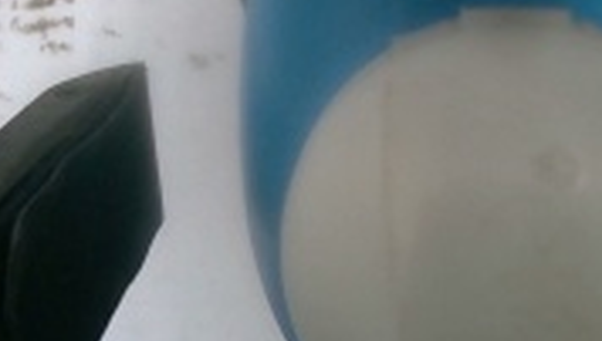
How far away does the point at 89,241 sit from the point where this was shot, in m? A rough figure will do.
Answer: roughly 0.11 m
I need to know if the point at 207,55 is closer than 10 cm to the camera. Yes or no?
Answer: no
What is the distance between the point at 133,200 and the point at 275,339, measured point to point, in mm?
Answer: roughly 251 mm
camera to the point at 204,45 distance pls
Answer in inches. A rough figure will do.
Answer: roughly 14 in
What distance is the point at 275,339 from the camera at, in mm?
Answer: roughly 360 mm
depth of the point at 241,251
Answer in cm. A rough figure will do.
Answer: roughly 36 cm
